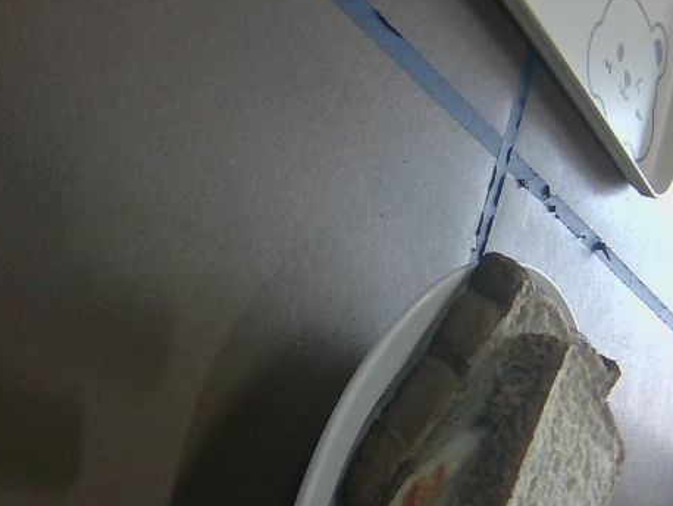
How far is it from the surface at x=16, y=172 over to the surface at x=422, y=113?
~0.152 metres
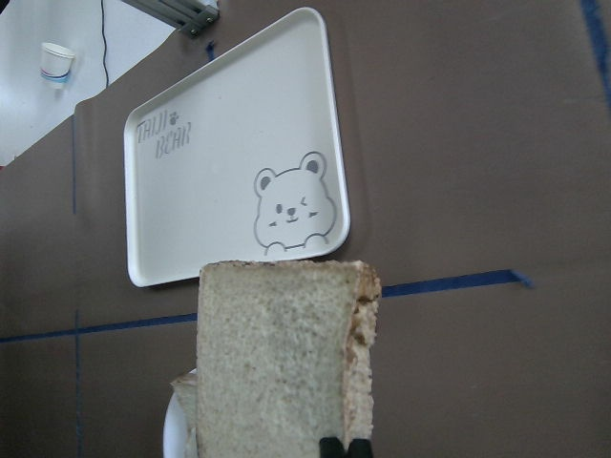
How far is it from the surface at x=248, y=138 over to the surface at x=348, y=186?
~0.162 metres
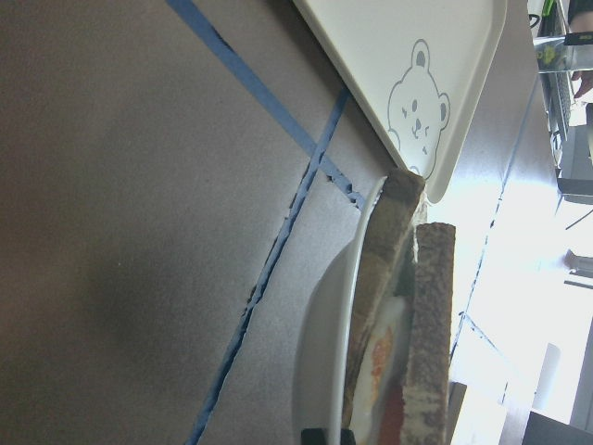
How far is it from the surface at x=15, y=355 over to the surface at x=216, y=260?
~0.095 metres
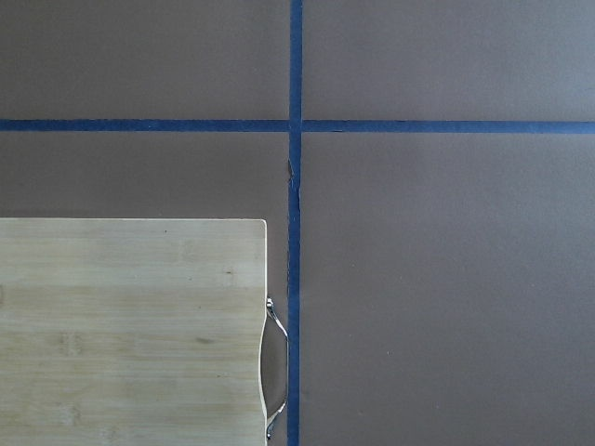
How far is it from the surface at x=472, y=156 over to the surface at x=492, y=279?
~0.105 metres
